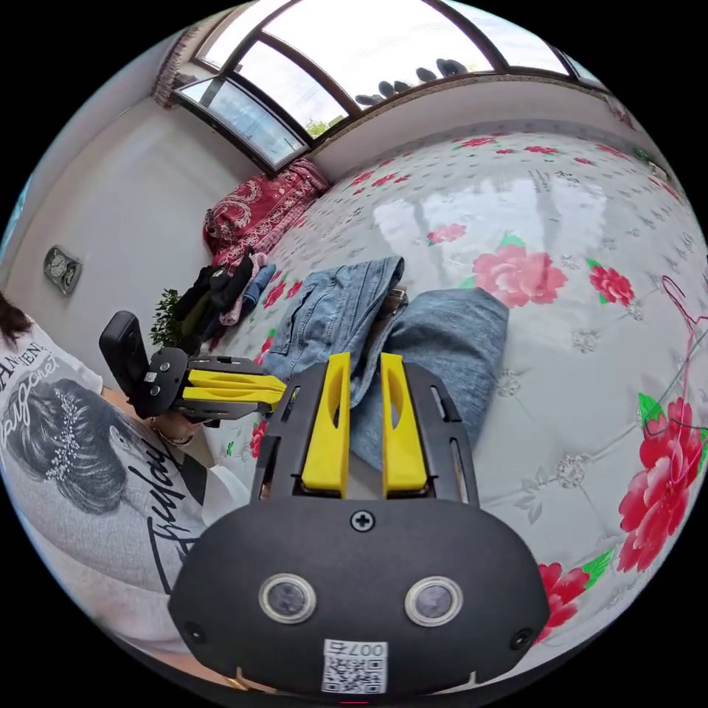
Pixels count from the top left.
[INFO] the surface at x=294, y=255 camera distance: 78.8 centimeters
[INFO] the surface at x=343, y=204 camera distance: 80.8 centimeters
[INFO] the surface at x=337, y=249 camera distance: 54.9 centimeters
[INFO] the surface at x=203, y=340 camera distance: 90.2 centimeters
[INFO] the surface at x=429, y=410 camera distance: 8.1 centimeters
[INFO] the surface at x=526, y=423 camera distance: 14.6 centimeters
